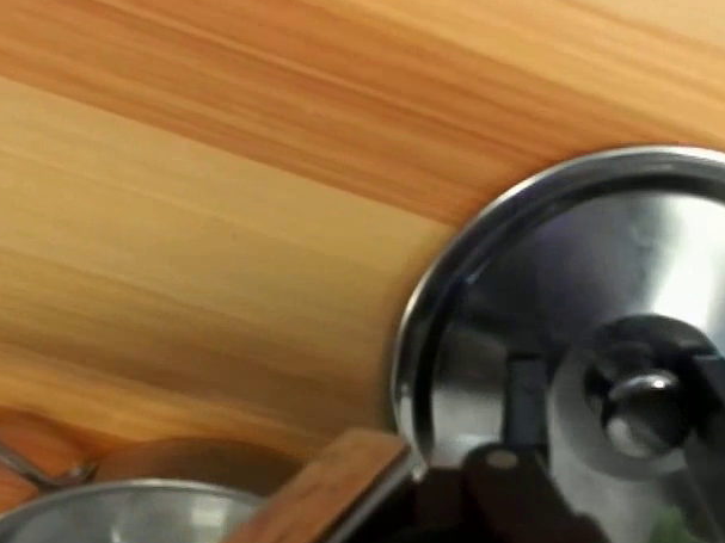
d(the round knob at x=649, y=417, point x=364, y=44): 82mm
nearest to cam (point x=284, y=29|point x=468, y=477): Point x=468, y=477
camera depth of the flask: Not in view
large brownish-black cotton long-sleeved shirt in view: No
